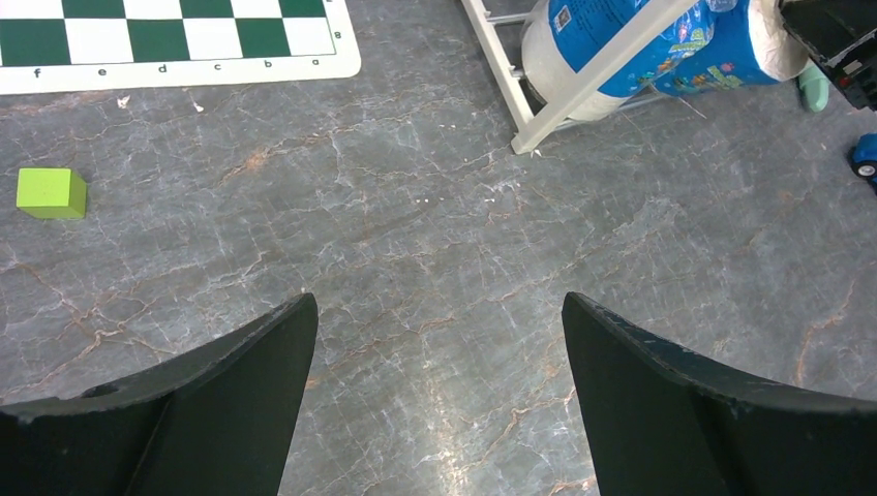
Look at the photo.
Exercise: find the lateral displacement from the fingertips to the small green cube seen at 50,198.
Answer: Left by 9.2 inches.
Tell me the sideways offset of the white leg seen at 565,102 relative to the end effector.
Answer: Right by 3.7 inches.
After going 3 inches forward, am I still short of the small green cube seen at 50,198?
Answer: Yep.
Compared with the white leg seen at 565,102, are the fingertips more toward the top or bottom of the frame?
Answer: Bottom.
